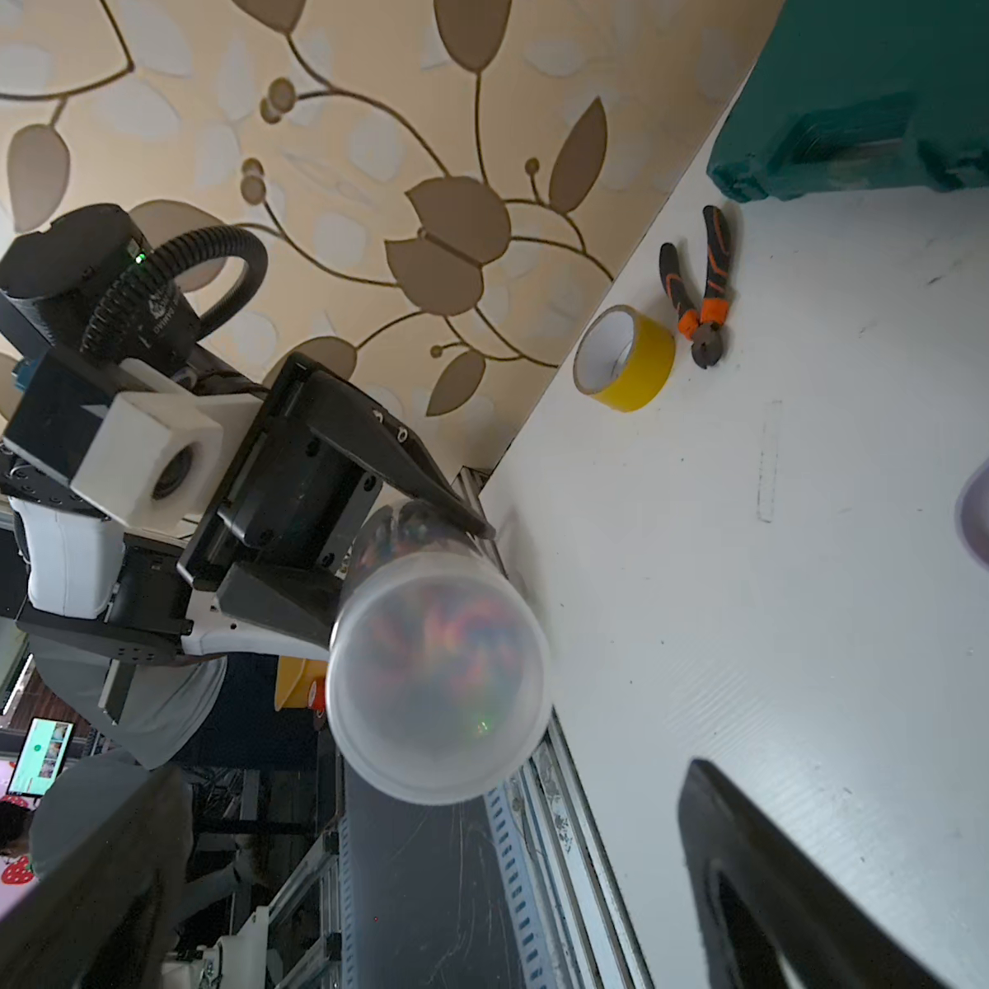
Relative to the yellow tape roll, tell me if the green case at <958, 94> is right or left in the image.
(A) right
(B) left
A
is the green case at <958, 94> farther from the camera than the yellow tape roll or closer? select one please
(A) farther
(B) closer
B
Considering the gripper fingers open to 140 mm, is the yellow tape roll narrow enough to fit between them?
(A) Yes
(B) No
A
